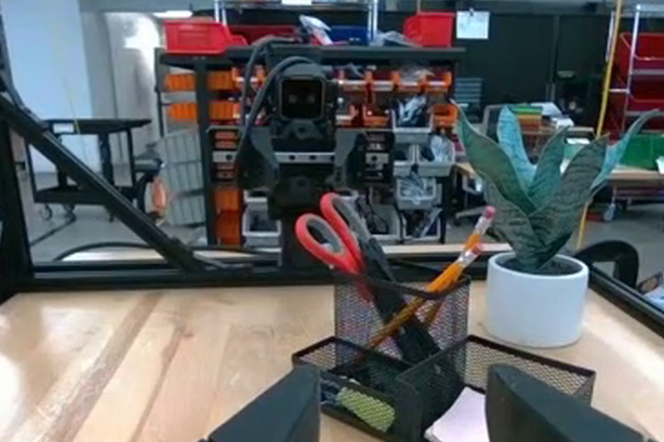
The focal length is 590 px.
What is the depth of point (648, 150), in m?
2.358
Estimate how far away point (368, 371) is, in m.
0.482
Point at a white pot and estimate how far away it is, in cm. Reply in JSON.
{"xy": [533, 301], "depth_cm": 56.3}
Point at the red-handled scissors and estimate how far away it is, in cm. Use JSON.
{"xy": [339, 228], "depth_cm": 49.6}
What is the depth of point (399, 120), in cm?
223.9
